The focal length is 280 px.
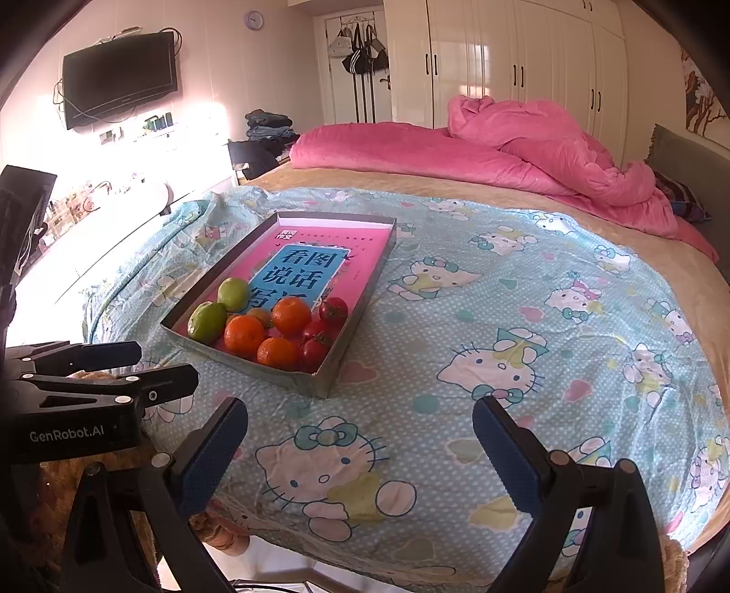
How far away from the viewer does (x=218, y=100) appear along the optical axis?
4.519ft

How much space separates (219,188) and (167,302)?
1.385 meters

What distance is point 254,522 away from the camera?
182 mm

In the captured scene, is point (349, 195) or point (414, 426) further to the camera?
point (349, 195)

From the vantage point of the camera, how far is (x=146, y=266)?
45.8cm

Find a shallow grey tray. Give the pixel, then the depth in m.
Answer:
[291,379], 0.232 m

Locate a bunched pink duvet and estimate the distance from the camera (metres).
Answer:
(525,155), 0.635 metres

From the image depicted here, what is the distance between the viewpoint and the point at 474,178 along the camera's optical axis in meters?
0.678

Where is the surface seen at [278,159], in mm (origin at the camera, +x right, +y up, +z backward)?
(-589, 1133, -1690)

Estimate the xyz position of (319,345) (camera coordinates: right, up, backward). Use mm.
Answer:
(-38, -23, -243)

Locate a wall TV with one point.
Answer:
(118, 78)

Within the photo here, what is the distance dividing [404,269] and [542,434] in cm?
26.7

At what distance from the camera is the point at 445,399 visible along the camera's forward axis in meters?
0.235

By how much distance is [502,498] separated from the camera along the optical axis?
0.157m

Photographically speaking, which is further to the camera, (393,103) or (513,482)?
(393,103)

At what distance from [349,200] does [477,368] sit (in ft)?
1.459

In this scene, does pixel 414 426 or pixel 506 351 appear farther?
pixel 506 351

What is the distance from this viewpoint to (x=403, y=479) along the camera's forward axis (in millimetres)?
185

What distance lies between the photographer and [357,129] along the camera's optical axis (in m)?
0.839

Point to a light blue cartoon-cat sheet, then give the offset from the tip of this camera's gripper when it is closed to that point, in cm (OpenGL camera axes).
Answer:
[502, 329], offset (15.8, 2.5, -16.0)

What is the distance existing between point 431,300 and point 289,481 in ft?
0.793
